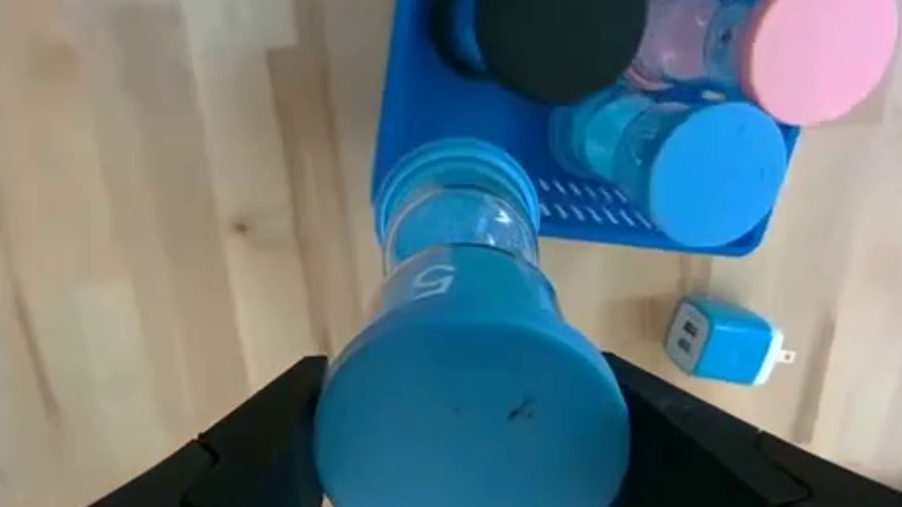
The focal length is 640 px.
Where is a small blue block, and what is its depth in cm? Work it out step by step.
Location: (717, 341)
Opposite edges: (717, 379), (730, 302)
Apparent size = sqrt((730 - 717)^2 + (379 - 302)^2) = 78 px
True size: about 3.8 cm
Depth = focal length * true size / apparent size = 640 * 3.8 / 78 = 31.2 cm
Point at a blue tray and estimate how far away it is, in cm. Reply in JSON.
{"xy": [413, 51], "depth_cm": 21.7}
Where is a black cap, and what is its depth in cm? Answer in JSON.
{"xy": [566, 12], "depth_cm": 16.7}
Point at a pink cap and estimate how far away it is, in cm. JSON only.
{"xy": [822, 30], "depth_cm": 17.7}
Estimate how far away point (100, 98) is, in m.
0.258
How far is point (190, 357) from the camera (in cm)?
30.3
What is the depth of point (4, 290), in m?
0.283
